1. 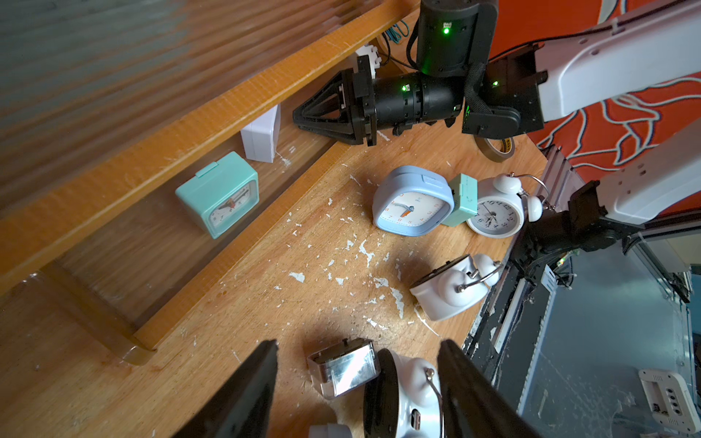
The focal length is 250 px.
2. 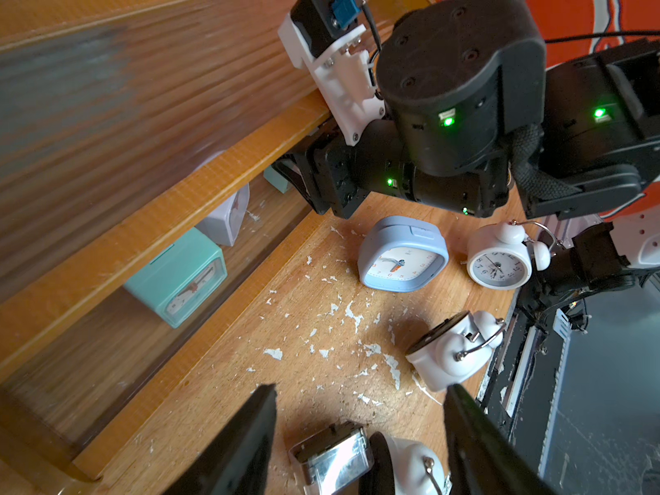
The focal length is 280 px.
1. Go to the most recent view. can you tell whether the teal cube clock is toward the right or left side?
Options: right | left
left
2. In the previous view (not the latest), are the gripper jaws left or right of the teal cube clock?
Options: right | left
right
